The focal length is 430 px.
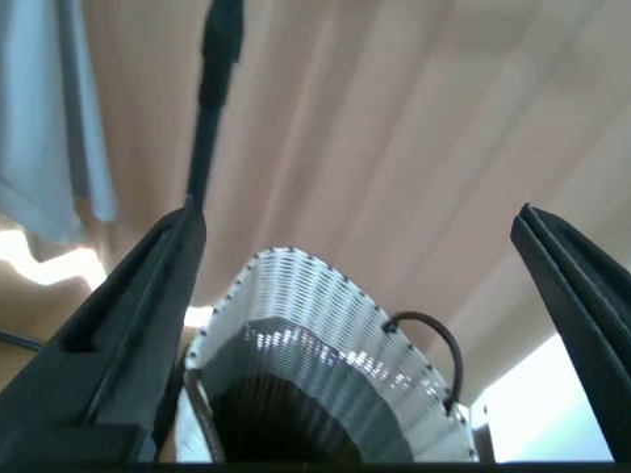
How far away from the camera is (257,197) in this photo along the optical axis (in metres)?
0.780

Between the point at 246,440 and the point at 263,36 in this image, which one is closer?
the point at 263,36

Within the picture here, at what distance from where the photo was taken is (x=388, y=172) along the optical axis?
2.357 feet

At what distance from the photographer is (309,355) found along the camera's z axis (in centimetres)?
76.6

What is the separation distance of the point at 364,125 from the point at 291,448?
23.64 inches

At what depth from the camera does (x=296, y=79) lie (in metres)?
0.625

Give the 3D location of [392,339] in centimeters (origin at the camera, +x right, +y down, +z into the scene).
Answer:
(11.4, 15.3, 63.7)

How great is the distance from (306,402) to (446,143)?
1.726 feet

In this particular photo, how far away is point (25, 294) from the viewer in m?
0.887

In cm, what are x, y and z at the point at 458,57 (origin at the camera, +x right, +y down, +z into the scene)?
(19.5, -24.6, 58.3)

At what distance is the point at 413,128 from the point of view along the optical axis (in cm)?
65.9

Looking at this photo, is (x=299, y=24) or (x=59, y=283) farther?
(x=59, y=283)

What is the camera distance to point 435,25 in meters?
0.557

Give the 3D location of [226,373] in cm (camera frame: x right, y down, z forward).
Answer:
(-15.2, 23.5, 74.2)

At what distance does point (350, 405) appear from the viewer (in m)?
0.748

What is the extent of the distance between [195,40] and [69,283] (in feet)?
2.002

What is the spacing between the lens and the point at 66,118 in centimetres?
66.8

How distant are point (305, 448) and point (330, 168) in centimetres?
52.0

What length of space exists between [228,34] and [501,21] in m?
0.397

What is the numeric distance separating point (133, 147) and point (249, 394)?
1.592ft
